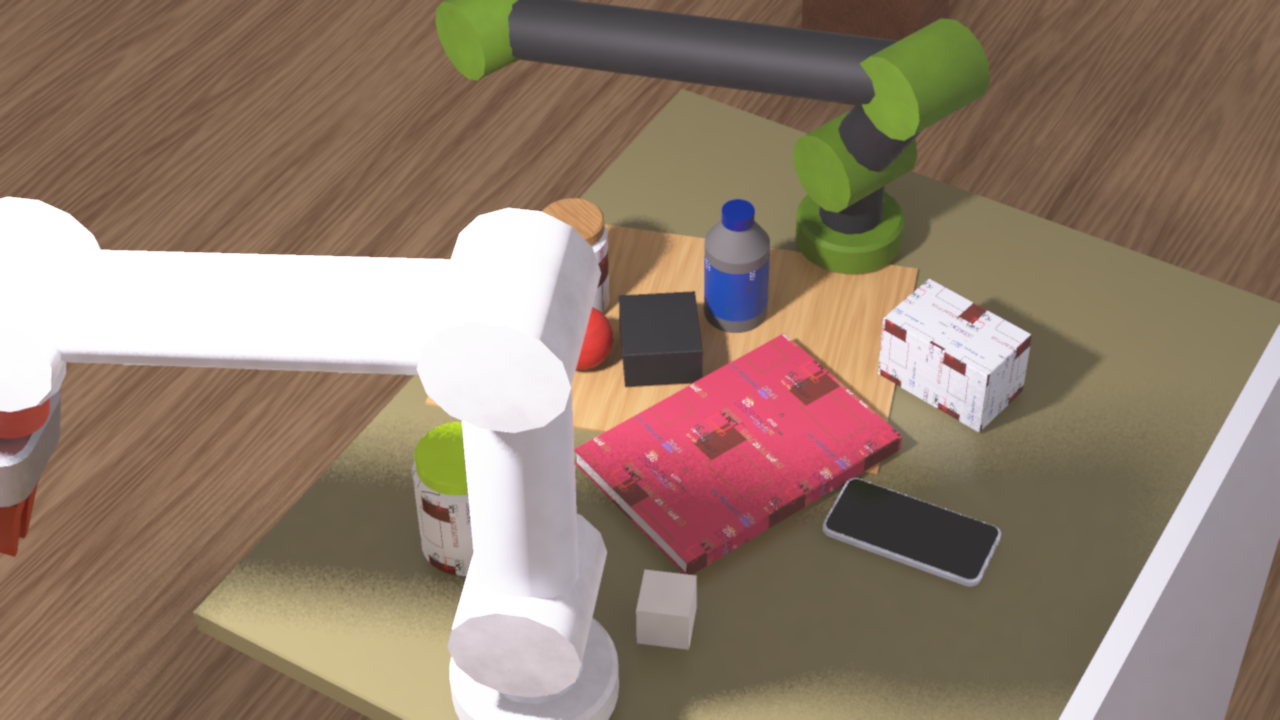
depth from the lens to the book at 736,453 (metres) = 1.9
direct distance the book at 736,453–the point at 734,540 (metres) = 0.1
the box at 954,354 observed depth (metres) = 1.9
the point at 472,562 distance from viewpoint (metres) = 1.7
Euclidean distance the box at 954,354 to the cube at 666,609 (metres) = 0.4
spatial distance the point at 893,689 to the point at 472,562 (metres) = 0.4
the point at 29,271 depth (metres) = 1.5
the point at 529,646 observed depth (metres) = 1.6
